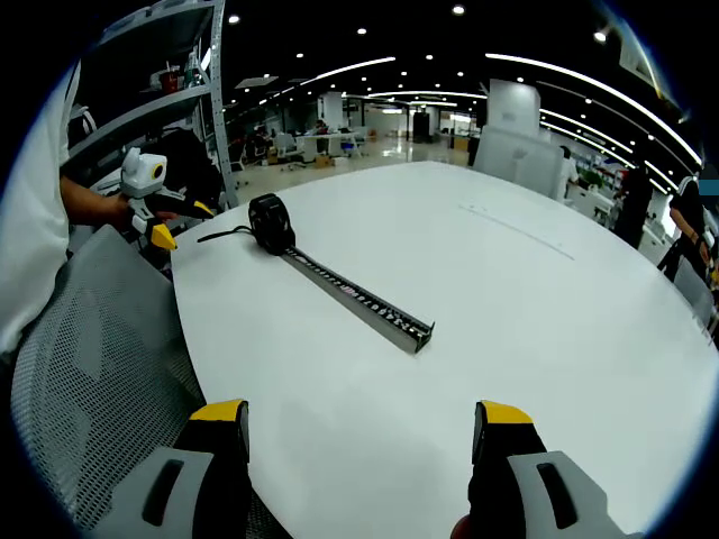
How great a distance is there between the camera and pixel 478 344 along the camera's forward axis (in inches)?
7.76

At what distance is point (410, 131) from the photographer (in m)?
4.984

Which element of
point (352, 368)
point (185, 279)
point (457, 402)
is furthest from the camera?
point (185, 279)

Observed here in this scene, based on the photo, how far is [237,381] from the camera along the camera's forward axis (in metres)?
0.171

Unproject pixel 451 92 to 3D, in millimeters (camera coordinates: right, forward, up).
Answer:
(2072, 4021, 4564)

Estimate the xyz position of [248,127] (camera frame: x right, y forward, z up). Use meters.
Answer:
(-2.726, 4.248, 3.705)

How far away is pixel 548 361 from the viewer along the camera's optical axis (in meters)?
0.171

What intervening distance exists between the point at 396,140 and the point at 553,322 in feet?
19.799

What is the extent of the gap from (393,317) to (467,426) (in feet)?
0.390

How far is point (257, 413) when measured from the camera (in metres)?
0.150

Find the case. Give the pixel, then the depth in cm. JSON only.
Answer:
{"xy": [271, 220], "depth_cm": 31.9}

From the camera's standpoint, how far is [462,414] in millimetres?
148

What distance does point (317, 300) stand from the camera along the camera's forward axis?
24.9cm

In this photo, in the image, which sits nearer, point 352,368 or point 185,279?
point 352,368

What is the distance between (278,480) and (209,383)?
0.107 meters

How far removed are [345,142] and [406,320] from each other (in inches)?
202.05

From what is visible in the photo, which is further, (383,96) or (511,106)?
(383,96)

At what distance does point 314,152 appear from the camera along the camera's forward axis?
425.5 centimetres
